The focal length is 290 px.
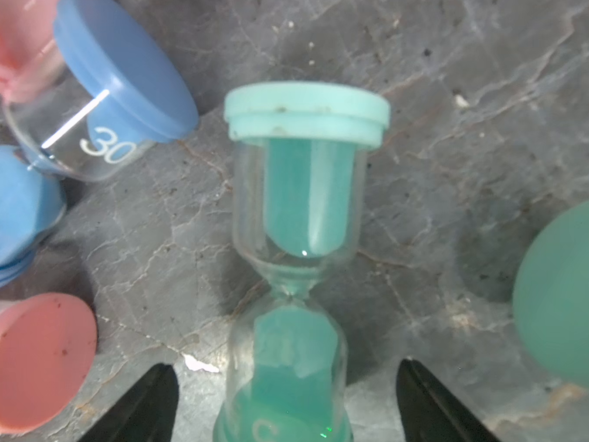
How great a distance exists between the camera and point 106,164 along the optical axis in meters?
0.089

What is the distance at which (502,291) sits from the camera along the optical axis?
100mm

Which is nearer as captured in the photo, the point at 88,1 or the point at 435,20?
the point at 88,1

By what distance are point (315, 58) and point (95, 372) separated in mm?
155

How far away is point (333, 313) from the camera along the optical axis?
0.110 meters

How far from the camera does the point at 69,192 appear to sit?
4.77 inches

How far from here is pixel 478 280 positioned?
10.0 cm

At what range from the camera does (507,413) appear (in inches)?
4.14

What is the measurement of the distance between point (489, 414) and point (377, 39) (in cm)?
12.6

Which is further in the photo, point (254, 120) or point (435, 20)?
point (435, 20)

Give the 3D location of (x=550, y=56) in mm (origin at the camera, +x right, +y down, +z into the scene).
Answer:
(77, -46, 88)

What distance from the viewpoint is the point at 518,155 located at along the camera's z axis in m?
0.093

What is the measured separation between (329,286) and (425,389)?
41 millimetres

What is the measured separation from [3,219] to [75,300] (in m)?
0.039

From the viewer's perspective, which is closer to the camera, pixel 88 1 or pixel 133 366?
pixel 88 1

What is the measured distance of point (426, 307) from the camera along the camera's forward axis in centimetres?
10.4

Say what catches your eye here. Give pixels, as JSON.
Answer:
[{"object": "teal glass hourglass", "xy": [298, 220]}]

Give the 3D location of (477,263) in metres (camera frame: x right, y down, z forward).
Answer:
(0.061, 0.013, 0.099)
